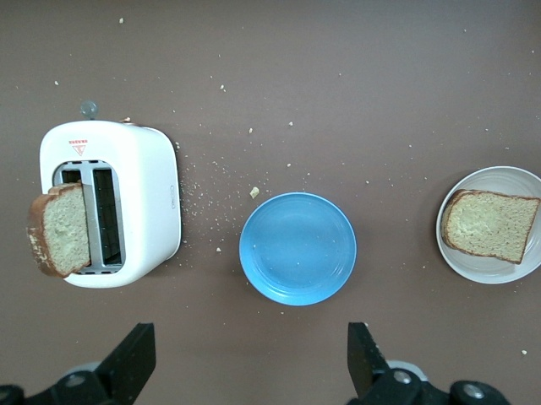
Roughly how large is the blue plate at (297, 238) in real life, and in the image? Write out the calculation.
Actual span ≈ 19.9 cm
Edges: (239, 248), (356, 248)
Span in pixels = 356 − 239 = 117 px
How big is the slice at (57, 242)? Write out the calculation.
Actual span ≈ 10.4 cm
Edges: (53, 188), (61, 277)
Span in pixels = √((61 − 53)² + (277 − 188)²) = 89 px
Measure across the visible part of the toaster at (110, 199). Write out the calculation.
Actual span ≈ 21.5 cm
Edges: (104, 121), (118, 286)
Span in pixels = √((118 − 104)² + (286 − 121)²) = 166 px
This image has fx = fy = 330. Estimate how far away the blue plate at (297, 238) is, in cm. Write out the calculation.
Distance from the camera = focal length × actual span / span in pixels = 330 × 19.9 / 117 = 56.1 cm
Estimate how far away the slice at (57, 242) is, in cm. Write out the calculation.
Distance from the camera = focal length × actual span / span in pixels = 330 × 10.4 / 89 = 38.6 cm
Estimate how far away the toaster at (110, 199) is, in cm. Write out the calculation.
Distance from the camera = focal length × actual span / span in pixels = 330 × 21.5 / 166 = 42.7 cm
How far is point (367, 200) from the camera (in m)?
0.563
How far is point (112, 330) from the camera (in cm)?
61.6
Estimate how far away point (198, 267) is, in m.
0.592
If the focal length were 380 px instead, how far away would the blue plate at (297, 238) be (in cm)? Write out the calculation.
Distance from the camera = focal length × actual span / span in pixels = 380 × 19.9 / 117 = 64.6 cm
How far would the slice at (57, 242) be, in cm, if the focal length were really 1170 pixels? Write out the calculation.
Distance from the camera = focal length × actual span / span in pixels = 1170 × 10.4 / 89 = 136.7 cm
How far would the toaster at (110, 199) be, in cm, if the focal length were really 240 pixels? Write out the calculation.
Distance from the camera = focal length × actual span / span in pixels = 240 × 21.5 / 166 = 31.1 cm
